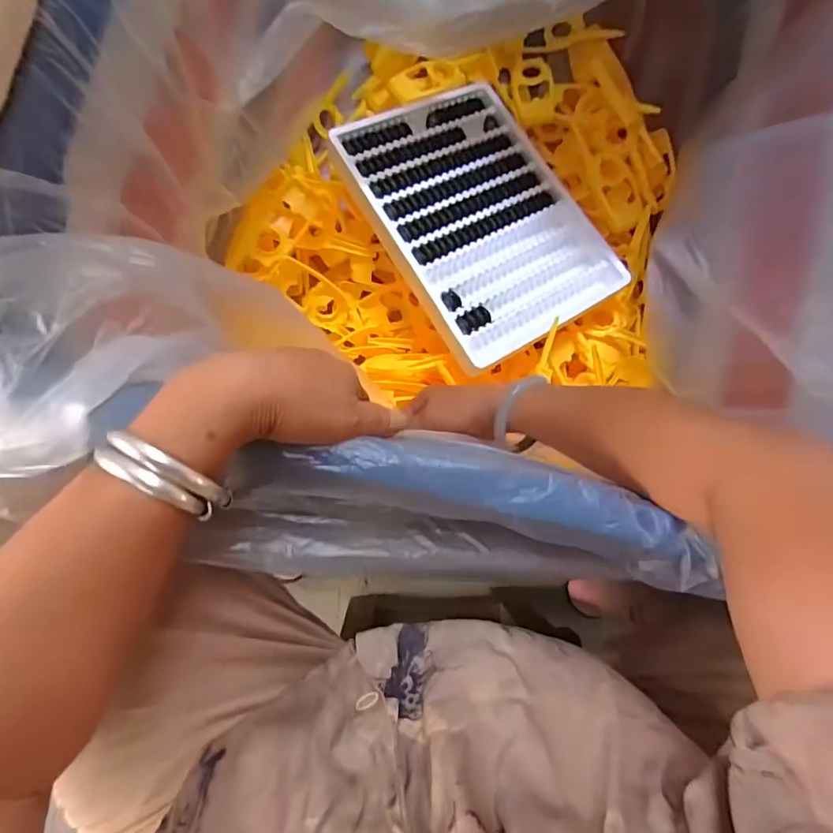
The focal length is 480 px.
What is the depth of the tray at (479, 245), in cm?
61.2
